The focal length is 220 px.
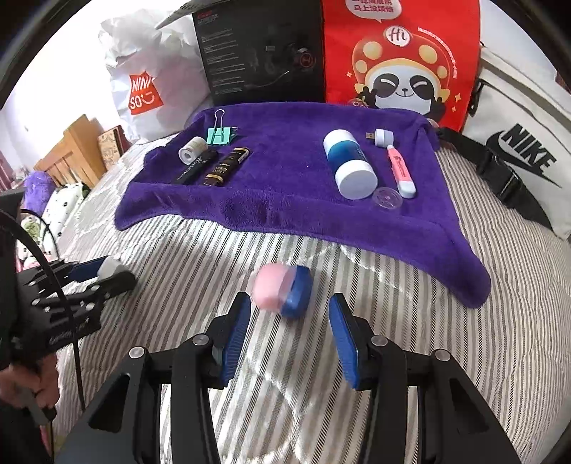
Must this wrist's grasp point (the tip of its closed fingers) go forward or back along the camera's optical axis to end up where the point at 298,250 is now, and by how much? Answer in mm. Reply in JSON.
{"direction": "forward", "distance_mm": 44}

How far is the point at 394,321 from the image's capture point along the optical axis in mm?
132

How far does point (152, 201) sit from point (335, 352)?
0.22 metres

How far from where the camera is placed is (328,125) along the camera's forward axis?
0.27 m

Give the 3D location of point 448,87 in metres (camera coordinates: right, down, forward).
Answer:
(0.227, -0.223, 0.192)

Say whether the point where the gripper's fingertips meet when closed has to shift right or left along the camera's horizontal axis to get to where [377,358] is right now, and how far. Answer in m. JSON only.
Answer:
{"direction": "right", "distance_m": 0.031}

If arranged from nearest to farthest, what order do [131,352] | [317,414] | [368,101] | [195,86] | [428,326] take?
[131,352], [317,414], [428,326], [368,101], [195,86]

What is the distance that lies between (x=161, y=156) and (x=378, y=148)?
0.28 meters

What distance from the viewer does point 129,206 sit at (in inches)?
8.05

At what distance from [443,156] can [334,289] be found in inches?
10.10

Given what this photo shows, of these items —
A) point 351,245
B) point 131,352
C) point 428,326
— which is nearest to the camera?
point 131,352

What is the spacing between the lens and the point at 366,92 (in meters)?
0.25

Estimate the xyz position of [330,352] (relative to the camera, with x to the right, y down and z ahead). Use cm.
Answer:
(2.6, 7.0, 12.6)

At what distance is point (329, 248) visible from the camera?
0.17m

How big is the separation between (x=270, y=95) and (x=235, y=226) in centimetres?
26.4

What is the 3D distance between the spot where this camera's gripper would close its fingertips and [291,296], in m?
0.004

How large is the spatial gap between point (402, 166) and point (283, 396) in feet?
0.76

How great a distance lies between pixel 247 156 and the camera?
0.826ft

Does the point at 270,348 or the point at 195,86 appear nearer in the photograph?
the point at 270,348

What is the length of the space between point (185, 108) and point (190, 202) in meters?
0.27

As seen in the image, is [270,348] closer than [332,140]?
Yes

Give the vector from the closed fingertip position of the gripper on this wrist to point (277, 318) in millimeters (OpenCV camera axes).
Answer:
(-9, 16, 14)

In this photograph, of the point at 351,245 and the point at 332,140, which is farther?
the point at 332,140

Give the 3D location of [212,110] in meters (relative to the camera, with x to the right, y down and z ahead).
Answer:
(-0.129, -0.220, 0.302)

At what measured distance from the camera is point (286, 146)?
25.7cm

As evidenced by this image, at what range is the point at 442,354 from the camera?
0.200ft

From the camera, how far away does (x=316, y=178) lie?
0.21 metres
